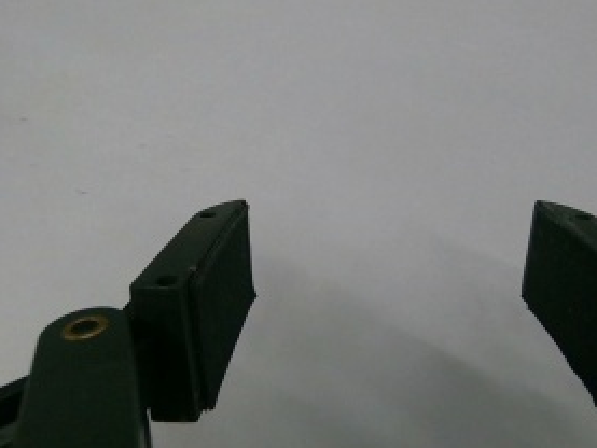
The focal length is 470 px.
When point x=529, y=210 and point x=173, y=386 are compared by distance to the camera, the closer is point x=173, y=386.
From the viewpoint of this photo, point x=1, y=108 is 20 centimeters away.
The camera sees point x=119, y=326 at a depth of 7 centimeters.
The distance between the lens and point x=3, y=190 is 17 centimeters.
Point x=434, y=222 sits 14 centimeters from the camera.
